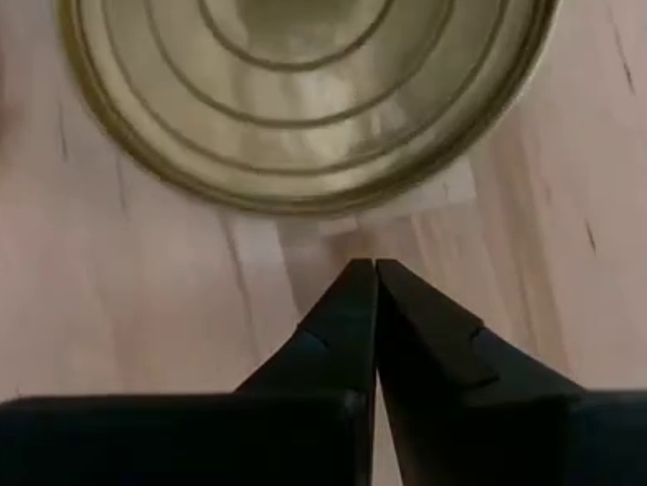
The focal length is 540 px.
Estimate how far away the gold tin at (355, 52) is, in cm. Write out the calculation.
Real span ≈ 8.7 cm
Edges: (68, 52), (540, 52)
Apparent span = 540 − 68 = 472 px
Distance = focal length × real span ÷ apparent span = 540 × 8.7 ÷ 472 = 10.0 cm
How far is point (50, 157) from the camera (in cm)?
12.6
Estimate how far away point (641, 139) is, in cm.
10.9
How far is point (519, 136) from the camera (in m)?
0.11
